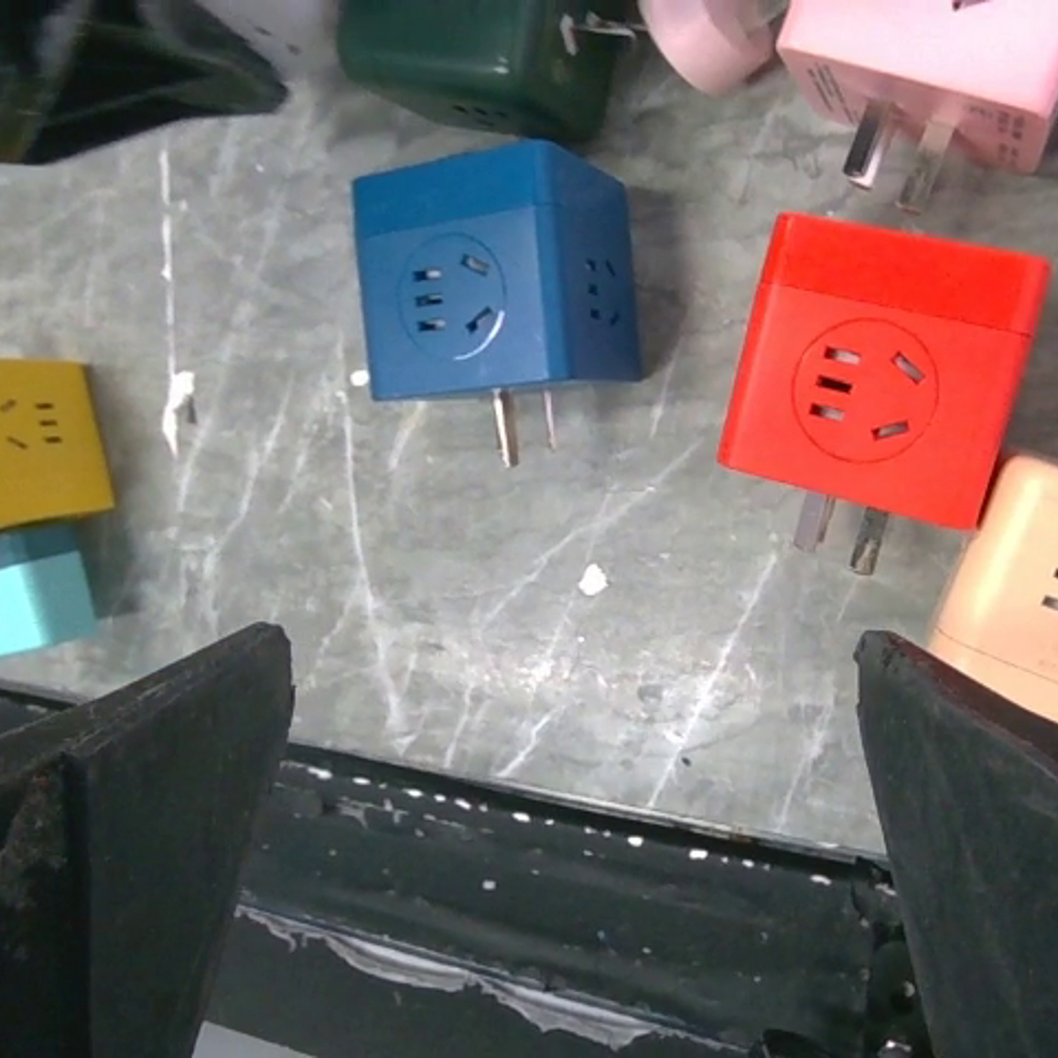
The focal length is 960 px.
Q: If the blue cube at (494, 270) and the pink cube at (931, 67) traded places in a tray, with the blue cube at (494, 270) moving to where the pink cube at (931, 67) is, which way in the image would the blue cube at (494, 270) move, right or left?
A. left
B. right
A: B.
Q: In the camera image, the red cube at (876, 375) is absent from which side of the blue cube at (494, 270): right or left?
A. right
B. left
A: B.
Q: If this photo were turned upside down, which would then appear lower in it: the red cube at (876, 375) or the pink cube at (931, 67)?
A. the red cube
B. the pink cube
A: B.
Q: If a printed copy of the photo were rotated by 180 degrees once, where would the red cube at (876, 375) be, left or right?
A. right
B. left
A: B.
